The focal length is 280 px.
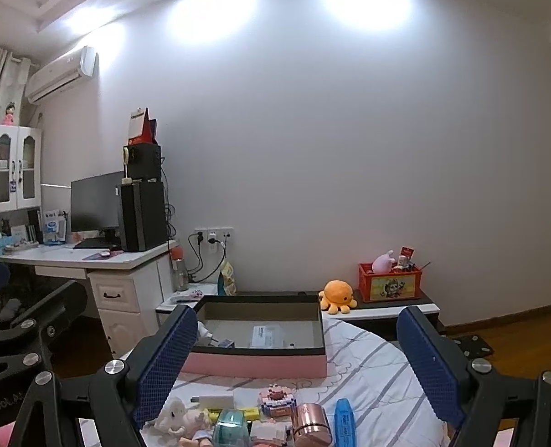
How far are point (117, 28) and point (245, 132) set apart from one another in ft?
5.013

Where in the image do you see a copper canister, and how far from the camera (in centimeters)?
(312, 425), 25.9 centimeters

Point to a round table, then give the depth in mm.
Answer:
(374, 382), 364 mm

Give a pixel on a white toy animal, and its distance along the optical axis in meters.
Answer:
[172,416], 0.273 meters

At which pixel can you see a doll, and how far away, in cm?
(198, 441), 23.8 cm

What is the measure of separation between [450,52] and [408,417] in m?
2.017

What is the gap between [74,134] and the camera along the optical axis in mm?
1712

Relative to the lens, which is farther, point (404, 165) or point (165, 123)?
point (165, 123)

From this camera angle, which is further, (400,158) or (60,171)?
(60,171)

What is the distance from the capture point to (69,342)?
5.241 ft

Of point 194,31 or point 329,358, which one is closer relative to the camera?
point 329,358

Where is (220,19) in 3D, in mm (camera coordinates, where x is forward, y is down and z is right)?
(1493, -1362, -389)

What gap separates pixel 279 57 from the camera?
4.876ft

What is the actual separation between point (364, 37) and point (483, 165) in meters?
1.108

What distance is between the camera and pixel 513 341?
4.104ft

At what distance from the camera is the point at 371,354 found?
0.442 metres

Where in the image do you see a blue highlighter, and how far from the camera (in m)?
[344,429], 0.269 m

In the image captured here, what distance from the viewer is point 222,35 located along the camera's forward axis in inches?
59.28

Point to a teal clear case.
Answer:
(232,430)

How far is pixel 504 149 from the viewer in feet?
4.504

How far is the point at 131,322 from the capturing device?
1.193 meters

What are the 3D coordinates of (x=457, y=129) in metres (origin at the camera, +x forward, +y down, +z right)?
(1.410, -0.604, 1.114)

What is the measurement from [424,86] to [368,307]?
4.440 feet
